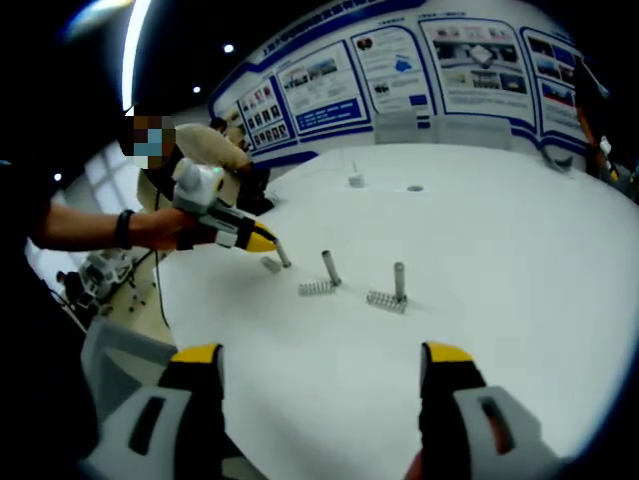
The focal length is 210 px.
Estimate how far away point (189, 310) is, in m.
0.346
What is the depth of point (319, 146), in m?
2.659
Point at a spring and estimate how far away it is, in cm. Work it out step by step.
Position in the image: (318, 287)
Edges: (298, 290), (333, 286)
Apparent size = √((333 − 298)² + (290 − 286)²) = 35 px
True size ≈ 5.2 cm
Depth = focal length × true size ÷ apparent size = 210 × 5.2 ÷ 35 = 31.2 cm
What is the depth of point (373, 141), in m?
2.145
